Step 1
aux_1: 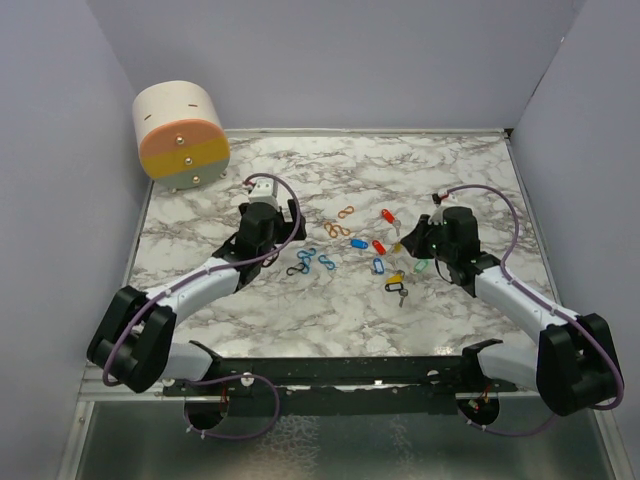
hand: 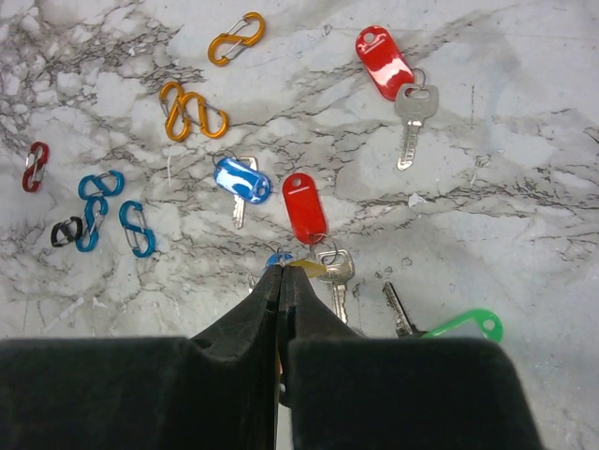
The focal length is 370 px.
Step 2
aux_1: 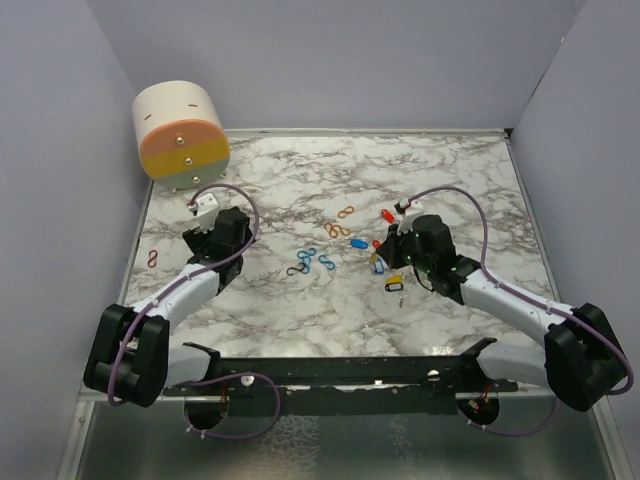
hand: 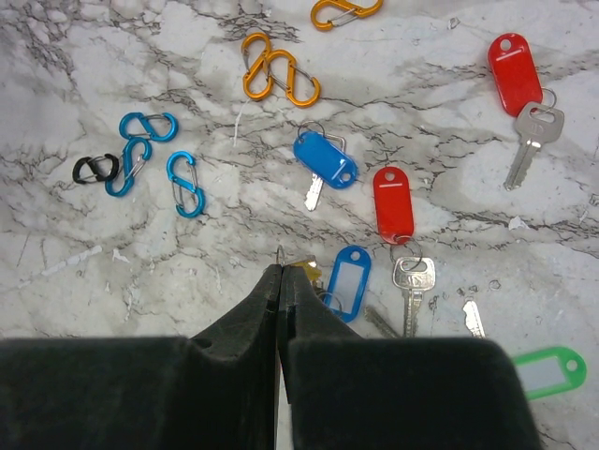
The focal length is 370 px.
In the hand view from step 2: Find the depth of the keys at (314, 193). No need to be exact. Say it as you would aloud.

twenty-four centimetres

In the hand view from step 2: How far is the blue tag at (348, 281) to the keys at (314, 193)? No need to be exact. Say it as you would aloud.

six centimetres

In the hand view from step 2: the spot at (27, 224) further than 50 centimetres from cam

no

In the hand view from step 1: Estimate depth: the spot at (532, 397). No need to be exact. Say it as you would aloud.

nineteen centimetres

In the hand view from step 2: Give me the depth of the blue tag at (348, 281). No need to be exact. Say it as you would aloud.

twenty-three centimetres

